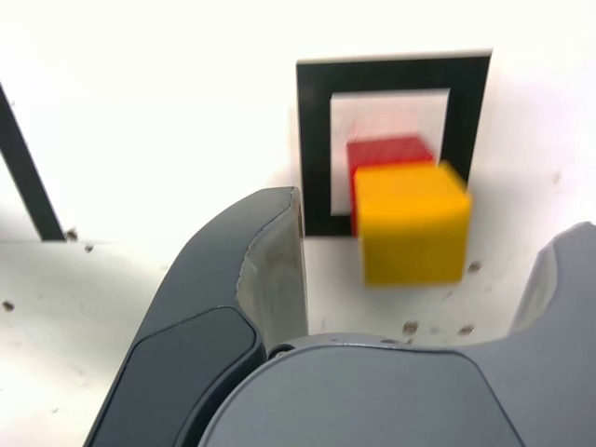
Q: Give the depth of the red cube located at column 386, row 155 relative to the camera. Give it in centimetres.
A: 17.7 cm.
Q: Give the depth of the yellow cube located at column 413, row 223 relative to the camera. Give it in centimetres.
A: 13.4 cm.
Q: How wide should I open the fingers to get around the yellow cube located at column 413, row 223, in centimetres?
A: 4.1 cm.
